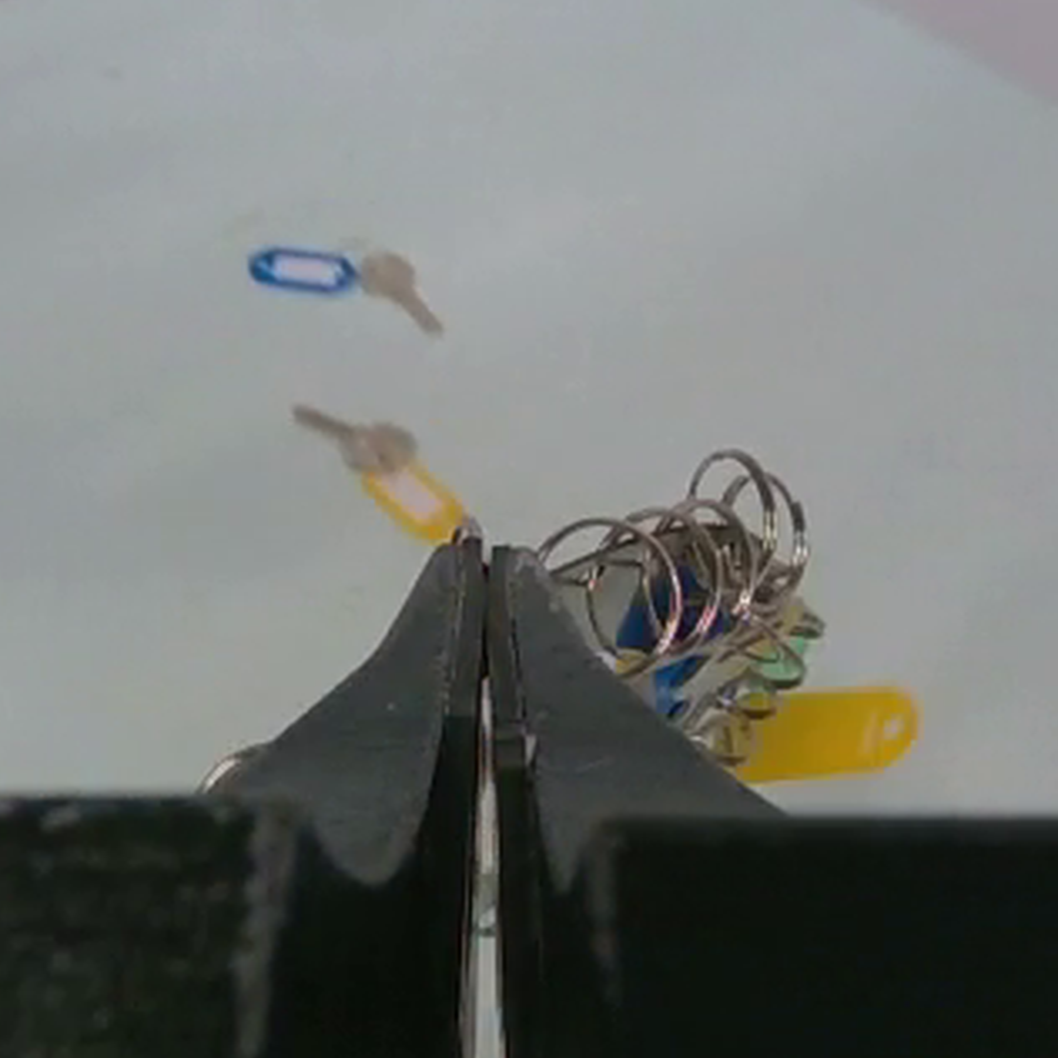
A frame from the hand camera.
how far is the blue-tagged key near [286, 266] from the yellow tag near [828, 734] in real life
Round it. My estimate is 31 cm.
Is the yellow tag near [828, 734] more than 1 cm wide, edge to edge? Yes
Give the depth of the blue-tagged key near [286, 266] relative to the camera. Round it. The camera is 60 cm from the blue-tagged key near [286, 266].
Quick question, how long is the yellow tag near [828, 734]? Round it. Probably 6 cm.
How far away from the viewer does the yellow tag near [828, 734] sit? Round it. Maybe 46 cm.
